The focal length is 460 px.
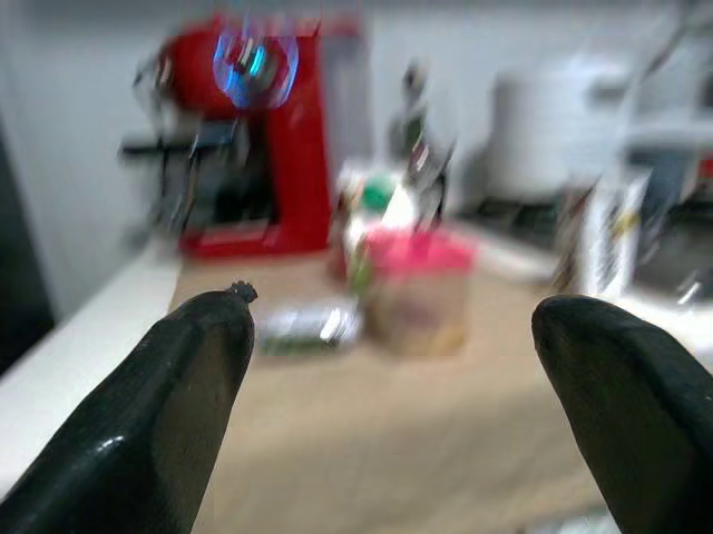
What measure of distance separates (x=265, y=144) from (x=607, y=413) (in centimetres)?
53.0

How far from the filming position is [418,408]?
23.7 centimetres

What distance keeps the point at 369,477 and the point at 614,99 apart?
574 mm

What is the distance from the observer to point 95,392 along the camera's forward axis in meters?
0.063

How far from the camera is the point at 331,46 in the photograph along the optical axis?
51.7 centimetres

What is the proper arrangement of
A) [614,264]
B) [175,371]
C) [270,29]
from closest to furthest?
[175,371], [614,264], [270,29]

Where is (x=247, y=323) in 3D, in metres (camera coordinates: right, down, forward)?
(-0.024, 0.012, 0.095)

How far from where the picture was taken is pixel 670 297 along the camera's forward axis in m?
0.350

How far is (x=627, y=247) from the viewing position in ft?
1.136

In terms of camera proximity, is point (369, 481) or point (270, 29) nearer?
point (369, 481)

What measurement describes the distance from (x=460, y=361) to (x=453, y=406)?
0.043m

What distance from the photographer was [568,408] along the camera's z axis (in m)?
0.091

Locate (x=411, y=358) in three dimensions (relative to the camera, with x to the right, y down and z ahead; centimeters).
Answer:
(3.1, 5.7, 28.1)

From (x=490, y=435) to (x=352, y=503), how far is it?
0.265 feet

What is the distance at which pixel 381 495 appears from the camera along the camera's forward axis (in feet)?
0.755

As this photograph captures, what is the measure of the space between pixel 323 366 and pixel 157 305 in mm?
225

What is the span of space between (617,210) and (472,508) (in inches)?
9.26

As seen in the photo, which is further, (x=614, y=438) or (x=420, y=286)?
(x=420, y=286)

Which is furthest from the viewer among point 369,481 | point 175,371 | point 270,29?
point 270,29

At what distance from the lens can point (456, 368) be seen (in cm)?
26.9

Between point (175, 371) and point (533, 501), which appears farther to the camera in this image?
point (533, 501)

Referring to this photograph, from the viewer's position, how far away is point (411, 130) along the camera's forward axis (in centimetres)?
68.4

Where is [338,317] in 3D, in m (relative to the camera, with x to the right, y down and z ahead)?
(-0.015, 0.032, 0.291)
